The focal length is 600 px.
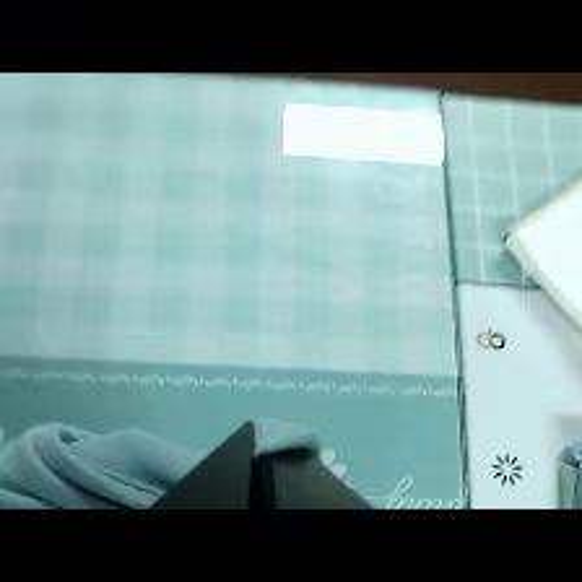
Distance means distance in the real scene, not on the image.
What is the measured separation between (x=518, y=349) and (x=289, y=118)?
0.38m

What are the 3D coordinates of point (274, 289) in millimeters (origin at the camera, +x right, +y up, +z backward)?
(24, 38, -661)

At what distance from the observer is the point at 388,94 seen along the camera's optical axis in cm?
75.2

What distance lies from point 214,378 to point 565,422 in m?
0.38

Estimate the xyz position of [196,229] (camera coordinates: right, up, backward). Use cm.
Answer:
(-6.4, 10.7, -67.6)

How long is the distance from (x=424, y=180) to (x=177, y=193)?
29.7 cm

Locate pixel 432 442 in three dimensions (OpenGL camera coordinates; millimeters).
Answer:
(189, -125, -625)

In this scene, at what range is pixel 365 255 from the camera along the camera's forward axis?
68.3cm

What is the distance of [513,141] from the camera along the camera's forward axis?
750 mm

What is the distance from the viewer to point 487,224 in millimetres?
710

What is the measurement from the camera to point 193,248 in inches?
26.33

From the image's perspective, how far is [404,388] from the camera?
25.16 inches

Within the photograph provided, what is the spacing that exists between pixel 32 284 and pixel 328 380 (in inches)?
13.14

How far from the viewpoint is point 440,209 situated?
0.71m

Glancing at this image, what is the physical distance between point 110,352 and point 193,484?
0.50 meters

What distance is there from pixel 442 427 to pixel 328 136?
1.210 ft

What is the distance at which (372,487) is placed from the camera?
0.60m

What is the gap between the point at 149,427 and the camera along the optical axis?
606 millimetres
